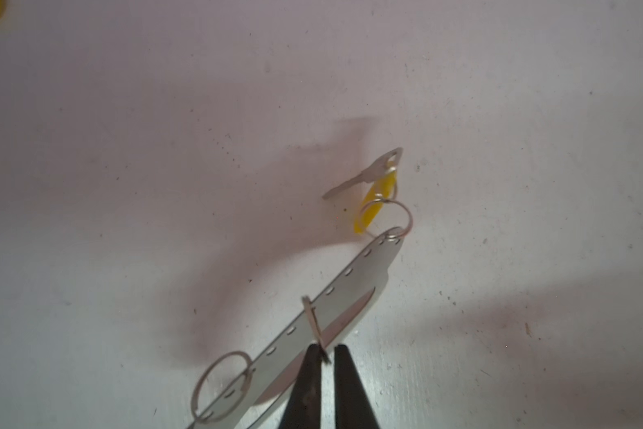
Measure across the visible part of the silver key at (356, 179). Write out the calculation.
True span ≈ 5.6 cm
Opposite edges: (323, 198), (401, 155)
Span in pixels = √((401 - 323)² + (198 - 155)²) = 89 px
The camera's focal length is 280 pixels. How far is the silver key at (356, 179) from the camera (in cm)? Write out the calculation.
Distance from the camera = focal length × true span / span in pixels = 280 × 5.6 / 89 = 17.6 cm
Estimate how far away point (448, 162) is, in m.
0.179
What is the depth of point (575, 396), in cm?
18.4
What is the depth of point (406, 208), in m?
0.176
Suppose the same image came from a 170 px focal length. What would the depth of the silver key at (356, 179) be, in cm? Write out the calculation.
Distance from the camera = focal length × true span / span in pixels = 170 × 5.6 / 89 = 10.7 cm
